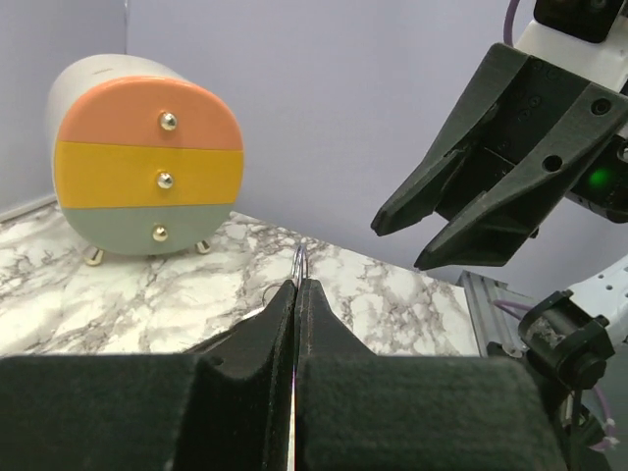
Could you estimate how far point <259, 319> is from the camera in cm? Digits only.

10.0

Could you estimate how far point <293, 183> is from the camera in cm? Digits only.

75.6

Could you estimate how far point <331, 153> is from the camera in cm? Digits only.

71.9

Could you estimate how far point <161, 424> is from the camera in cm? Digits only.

3.0

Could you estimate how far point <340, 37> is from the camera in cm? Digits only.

63.4

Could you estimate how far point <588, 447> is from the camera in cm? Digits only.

45.0

